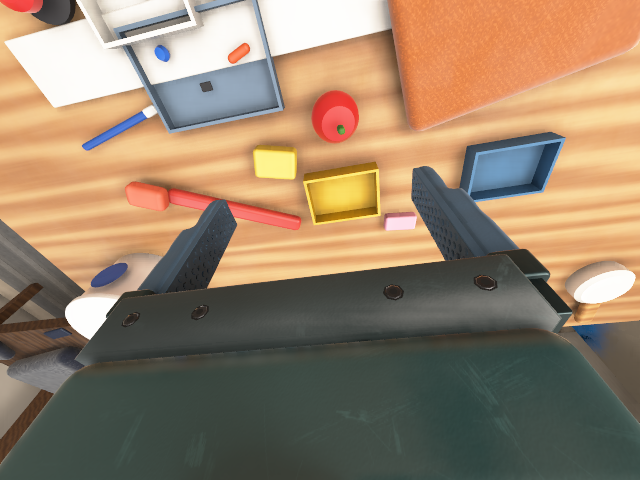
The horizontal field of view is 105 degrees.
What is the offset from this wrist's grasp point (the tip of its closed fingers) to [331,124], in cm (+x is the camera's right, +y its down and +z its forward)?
(1.5, -11.2, 14.2)

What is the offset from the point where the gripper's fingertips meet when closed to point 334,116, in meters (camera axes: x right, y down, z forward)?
(0.018, -0.118, 0.136)

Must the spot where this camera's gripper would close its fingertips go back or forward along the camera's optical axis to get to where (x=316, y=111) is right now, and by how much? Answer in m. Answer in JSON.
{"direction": "forward", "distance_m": 0.142}

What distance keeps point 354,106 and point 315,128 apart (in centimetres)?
5.2

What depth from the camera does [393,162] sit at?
0.373 m

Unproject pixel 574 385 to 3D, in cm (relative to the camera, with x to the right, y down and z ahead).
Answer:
(4.0, 2.3, 3.9)

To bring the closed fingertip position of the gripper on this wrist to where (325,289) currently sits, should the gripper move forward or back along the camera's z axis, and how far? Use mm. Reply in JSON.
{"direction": "back", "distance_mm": 87}

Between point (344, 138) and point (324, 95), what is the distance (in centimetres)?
5.3

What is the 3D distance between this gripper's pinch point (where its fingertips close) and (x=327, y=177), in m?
0.219

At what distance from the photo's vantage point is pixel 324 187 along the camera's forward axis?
0.395 meters

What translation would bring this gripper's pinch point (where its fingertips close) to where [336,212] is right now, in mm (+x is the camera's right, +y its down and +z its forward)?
(30, -22, 272)

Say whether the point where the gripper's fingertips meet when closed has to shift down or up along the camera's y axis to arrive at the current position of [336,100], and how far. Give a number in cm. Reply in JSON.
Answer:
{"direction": "up", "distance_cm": 13.4}

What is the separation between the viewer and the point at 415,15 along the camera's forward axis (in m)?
0.240

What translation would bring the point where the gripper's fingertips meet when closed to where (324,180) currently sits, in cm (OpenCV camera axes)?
(0.8, -6.2, 21.2)

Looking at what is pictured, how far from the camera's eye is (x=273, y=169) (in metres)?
0.353

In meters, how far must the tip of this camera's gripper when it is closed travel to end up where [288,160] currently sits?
0.216

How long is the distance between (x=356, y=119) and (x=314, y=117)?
5.1 cm

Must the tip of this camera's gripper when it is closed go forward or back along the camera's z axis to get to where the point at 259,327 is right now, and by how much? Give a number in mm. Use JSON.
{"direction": "back", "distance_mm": 92}

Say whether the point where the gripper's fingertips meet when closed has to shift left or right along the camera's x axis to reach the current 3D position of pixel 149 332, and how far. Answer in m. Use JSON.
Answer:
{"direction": "left", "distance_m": 0.042}

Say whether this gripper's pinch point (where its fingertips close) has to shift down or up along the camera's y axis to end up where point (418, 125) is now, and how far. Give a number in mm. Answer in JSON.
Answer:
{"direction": "up", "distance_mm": 119}
